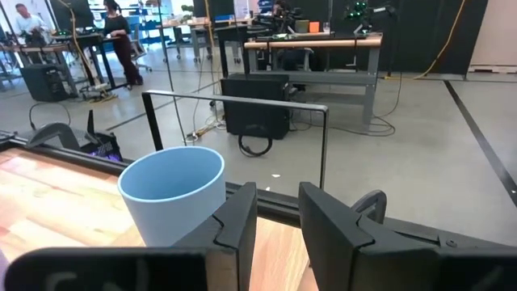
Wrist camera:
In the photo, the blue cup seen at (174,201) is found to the left of the gripper.
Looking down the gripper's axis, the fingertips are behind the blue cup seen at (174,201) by 49 mm.
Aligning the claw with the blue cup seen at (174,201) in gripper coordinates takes 64 mm to the left and 36 mm down.
